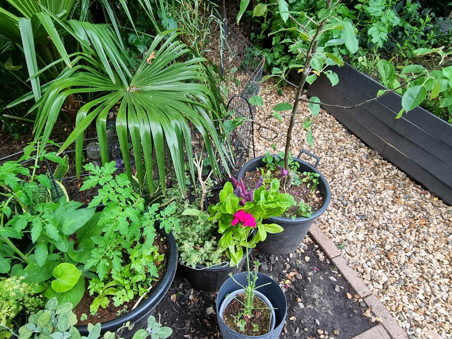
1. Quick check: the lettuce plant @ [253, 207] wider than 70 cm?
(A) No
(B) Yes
A
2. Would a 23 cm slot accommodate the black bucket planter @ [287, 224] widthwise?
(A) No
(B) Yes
A
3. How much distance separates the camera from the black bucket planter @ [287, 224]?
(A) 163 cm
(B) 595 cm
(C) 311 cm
A
